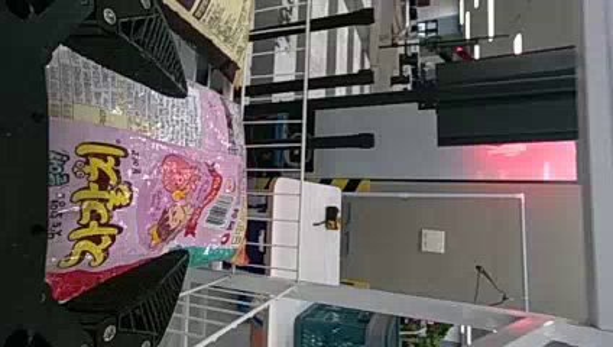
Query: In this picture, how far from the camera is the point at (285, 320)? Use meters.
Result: approximately 0.819 m
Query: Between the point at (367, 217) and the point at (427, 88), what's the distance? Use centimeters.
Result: approximately 97.3 cm
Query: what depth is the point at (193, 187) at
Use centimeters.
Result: approximately 23.0 cm
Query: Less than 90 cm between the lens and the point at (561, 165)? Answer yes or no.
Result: no
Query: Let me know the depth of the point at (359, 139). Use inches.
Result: approximately 58.0 in
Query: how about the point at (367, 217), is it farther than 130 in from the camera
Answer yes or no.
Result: no
